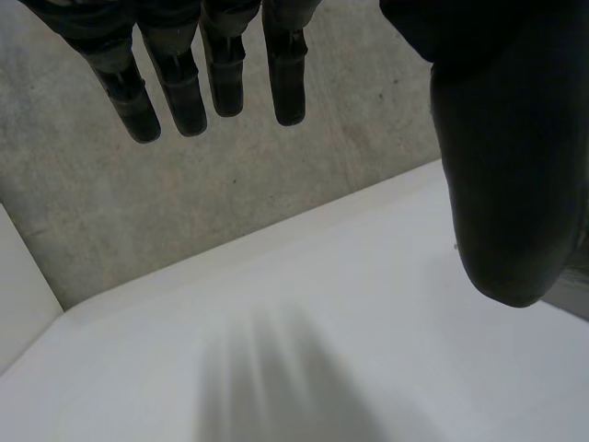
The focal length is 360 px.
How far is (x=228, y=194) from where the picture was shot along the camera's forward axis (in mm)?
650

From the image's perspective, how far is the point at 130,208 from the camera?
2.042 ft

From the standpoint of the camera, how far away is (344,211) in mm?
610

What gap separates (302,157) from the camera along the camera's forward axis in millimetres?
663

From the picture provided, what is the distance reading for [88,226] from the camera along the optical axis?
2.019ft

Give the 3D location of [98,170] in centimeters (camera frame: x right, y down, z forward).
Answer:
(-33.0, -8.9, 60.1)

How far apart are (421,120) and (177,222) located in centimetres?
49.9

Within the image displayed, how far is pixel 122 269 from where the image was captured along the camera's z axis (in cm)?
64.0

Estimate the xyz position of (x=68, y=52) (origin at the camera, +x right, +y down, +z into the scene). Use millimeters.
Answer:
(-354, -269, 558)

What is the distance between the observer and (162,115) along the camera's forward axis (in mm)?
602

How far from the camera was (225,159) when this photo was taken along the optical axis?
0.637 metres

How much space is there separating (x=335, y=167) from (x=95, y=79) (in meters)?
0.428

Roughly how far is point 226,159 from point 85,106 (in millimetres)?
239

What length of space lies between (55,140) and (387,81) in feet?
1.907

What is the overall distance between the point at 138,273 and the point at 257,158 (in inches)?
11.60

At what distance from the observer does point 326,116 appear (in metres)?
0.658

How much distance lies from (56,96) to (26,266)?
0.902 ft

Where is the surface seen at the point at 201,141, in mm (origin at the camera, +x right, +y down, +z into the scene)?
(-163, -143, 624)
